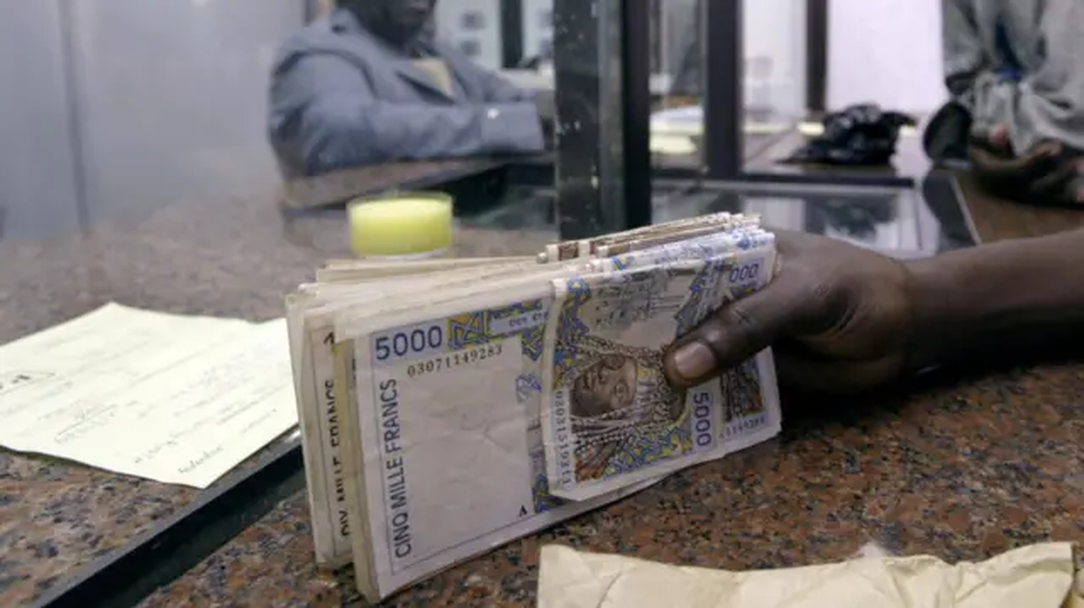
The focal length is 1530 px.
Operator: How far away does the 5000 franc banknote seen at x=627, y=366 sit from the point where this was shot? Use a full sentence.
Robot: Seen from the camera, the 5000 franc banknote seen at x=627, y=366 lies at a depth of 20.1 inches.
